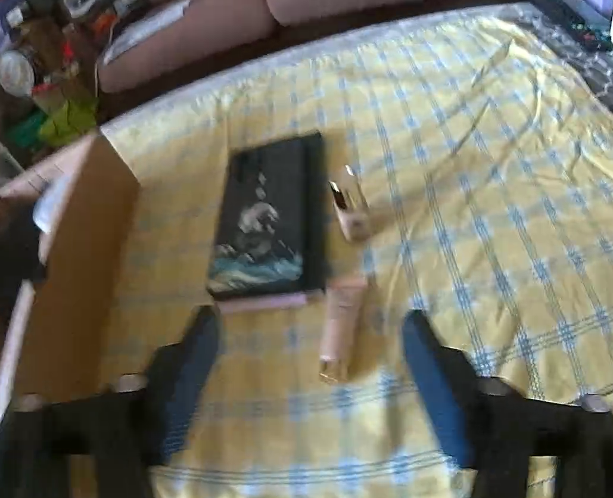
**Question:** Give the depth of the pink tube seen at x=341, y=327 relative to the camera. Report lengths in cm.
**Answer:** 23.2 centimeters

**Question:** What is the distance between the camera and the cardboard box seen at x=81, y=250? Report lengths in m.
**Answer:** 0.284 meters

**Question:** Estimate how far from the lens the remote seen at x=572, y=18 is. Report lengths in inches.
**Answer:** 12.2 inches

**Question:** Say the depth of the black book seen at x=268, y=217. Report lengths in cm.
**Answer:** 28.0 centimeters

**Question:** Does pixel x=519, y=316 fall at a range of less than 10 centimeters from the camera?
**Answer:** no

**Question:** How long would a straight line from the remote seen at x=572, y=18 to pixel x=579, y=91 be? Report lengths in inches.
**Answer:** 6.4 inches

